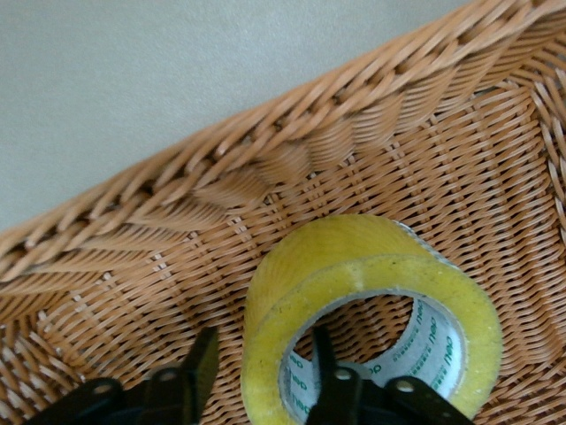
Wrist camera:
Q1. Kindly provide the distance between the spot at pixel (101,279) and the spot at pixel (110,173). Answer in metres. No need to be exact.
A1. 0.05

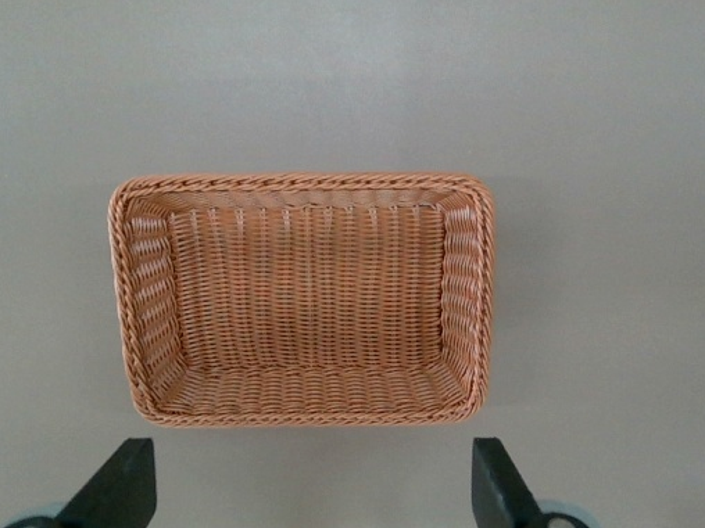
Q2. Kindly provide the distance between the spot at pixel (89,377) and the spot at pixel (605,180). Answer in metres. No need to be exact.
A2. 0.57

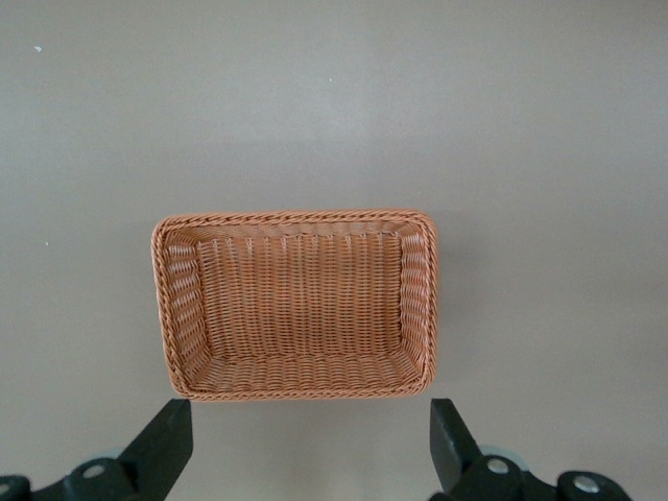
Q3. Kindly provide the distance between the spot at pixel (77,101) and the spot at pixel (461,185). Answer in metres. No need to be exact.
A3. 0.50

